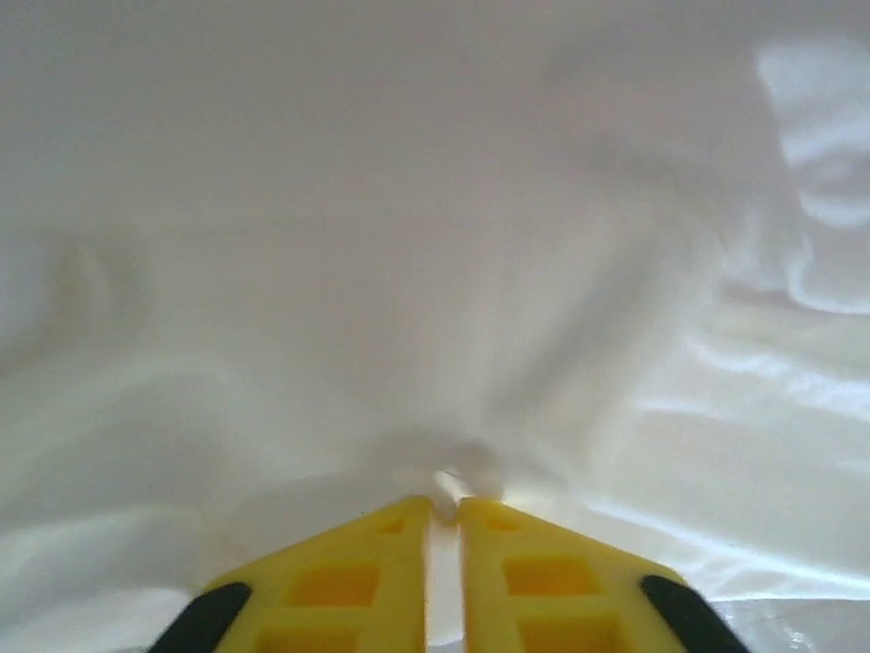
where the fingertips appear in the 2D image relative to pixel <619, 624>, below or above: above
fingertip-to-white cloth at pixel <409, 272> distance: 54 mm
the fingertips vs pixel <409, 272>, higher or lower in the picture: lower
